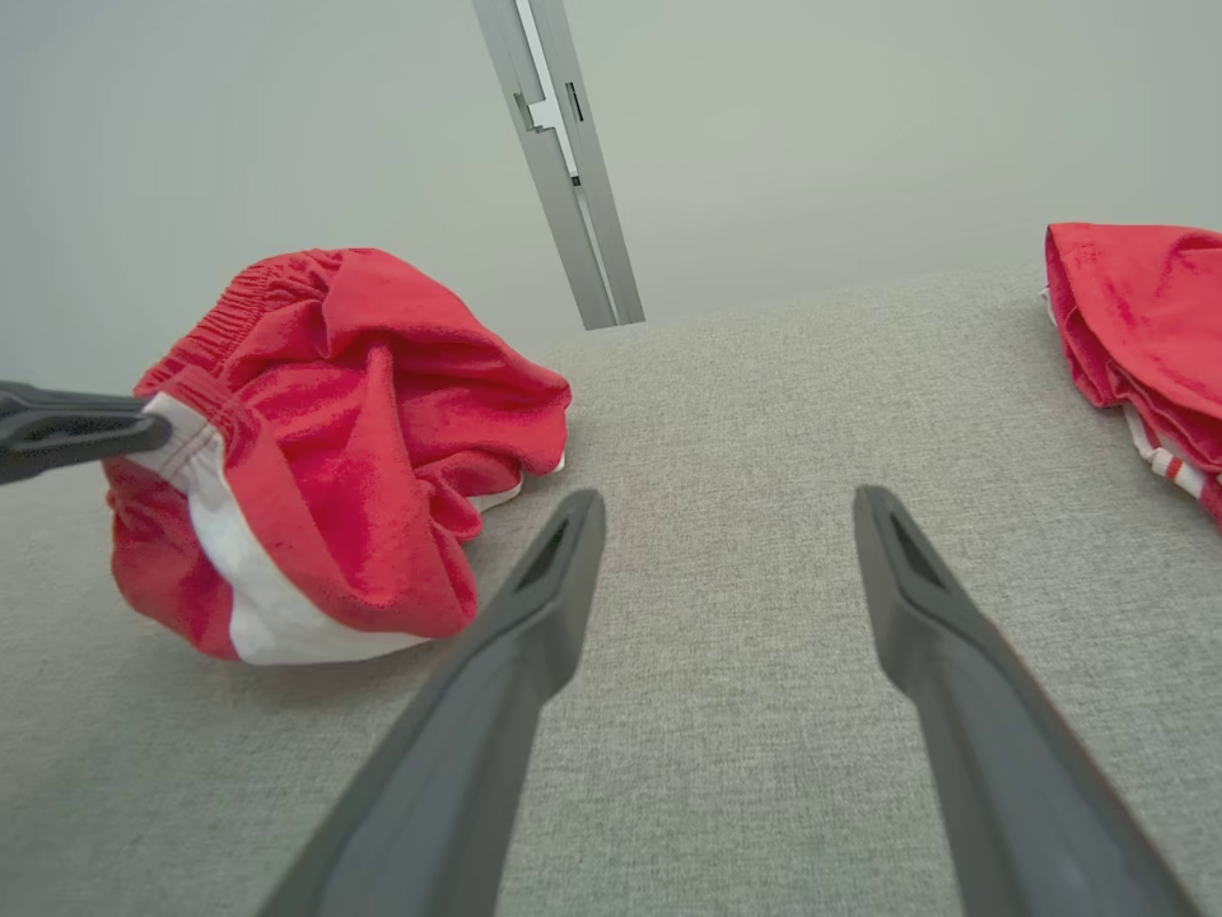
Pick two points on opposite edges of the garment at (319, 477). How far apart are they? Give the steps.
Actual size ≈ 15.7 cm
Endpoints: (215, 657), (433, 281)
Size in pixels = sqrt((433 - 215)^2 + (657 - 281)^2) = 435 px
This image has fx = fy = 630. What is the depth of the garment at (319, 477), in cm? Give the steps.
Distance = focal length * actual size / size in pixels = 630 * 15.7 / 435 = 22.7 cm
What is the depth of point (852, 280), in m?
0.724
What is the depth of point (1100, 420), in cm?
25.6
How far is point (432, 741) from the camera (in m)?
0.062
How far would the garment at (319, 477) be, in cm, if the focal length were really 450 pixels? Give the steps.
Distance = focal length * actual size / size in pixels = 450 * 15.7 / 435 = 16.2 cm
